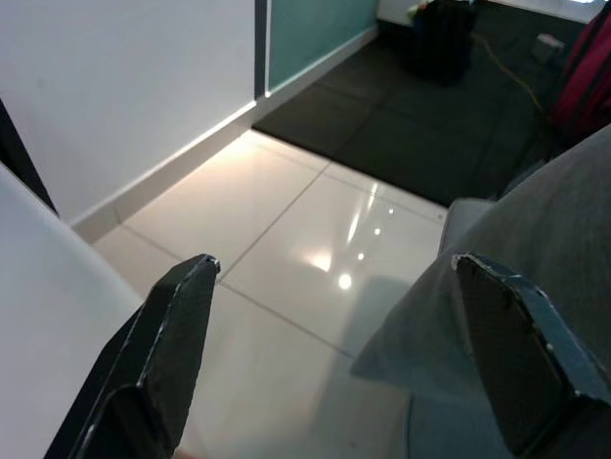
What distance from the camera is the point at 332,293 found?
101.0 centimetres

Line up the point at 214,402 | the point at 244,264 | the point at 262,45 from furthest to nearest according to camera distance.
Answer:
the point at 262,45
the point at 244,264
the point at 214,402

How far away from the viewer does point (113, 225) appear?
106.0 cm

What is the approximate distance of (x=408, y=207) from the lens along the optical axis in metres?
1.247

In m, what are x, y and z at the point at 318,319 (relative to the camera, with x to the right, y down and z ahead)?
(0.030, 0.215, 0.958)

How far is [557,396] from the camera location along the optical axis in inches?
2.61

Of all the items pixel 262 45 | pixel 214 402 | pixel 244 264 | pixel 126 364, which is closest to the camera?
pixel 126 364

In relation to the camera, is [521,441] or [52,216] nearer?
[521,441]

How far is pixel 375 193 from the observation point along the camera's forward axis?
4.205 feet

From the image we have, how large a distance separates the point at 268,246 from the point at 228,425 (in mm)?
451

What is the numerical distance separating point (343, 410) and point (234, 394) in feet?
0.767

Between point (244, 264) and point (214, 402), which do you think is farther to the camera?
point (244, 264)

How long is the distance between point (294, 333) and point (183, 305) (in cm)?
87.6

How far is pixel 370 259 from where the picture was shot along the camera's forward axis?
1.091 meters

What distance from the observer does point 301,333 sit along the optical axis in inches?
36.74

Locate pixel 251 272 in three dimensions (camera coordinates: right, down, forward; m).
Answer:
(-0.138, 0.110, 1.025)

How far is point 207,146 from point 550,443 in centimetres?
129.0

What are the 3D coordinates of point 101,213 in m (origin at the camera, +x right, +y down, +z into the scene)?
(-0.512, -0.039, 1.006)

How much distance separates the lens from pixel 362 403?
0.860 metres

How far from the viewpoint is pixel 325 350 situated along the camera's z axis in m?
0.914

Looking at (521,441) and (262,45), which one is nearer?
(521,441)

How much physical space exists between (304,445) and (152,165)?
0.804 meters

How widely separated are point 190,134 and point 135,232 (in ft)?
1.106
